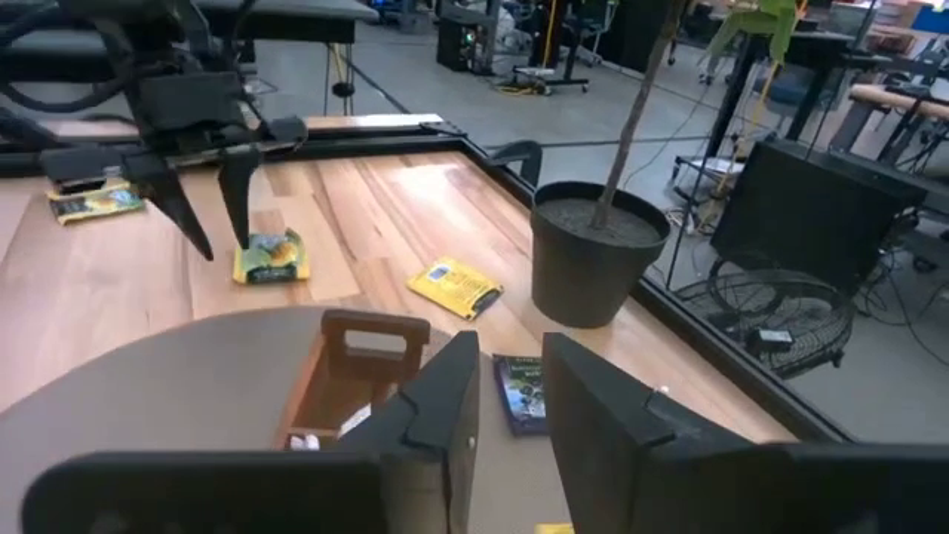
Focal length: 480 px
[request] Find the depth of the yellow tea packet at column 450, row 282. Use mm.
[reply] 457
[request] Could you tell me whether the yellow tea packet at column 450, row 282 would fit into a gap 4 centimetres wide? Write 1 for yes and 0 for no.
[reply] 0
